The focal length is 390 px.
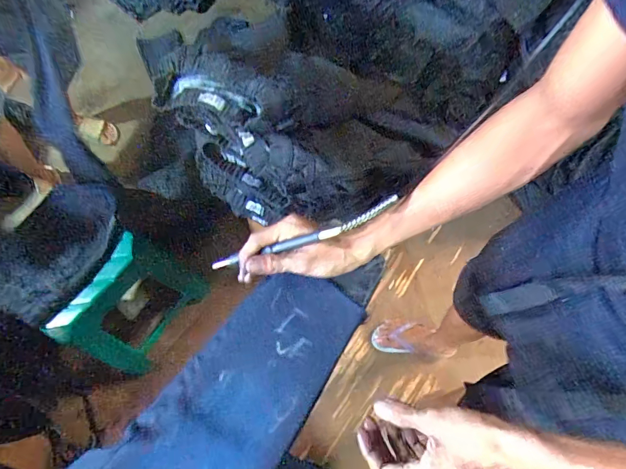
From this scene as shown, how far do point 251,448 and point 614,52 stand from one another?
19.66 inches

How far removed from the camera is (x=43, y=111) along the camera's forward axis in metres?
0.96

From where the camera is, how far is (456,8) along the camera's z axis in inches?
22.13

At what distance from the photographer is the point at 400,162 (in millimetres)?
799

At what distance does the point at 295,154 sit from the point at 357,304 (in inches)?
12.29

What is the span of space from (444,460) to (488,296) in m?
0.28

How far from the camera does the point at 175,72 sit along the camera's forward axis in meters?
0.74

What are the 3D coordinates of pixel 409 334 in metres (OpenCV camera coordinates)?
(0.311, 0.322, 1.258)

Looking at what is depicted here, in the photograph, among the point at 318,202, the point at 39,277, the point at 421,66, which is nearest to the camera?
the point at 421,66

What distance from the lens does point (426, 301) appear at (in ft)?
4.64

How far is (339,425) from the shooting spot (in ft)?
3.90

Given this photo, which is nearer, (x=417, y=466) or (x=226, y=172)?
(x=417, y=466)

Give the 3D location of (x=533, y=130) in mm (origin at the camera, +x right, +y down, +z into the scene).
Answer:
(216, -102, 382)

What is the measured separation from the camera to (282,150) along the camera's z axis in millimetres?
677

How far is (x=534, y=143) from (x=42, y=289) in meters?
1.00

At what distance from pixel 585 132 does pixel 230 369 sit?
0.45 m

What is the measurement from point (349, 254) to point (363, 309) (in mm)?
74

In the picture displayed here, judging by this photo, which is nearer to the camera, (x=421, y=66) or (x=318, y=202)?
(x=421, y=66)

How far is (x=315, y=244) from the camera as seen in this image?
0.45m

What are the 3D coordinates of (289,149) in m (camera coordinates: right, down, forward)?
(-0.041, -0.148, 0.678)

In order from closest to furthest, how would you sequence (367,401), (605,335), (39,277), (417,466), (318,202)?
(417,466) < (605,335) < (318,202) < (39,277) < (367,401)

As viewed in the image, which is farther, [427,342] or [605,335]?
[427,342]

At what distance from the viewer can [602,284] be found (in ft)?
1.29
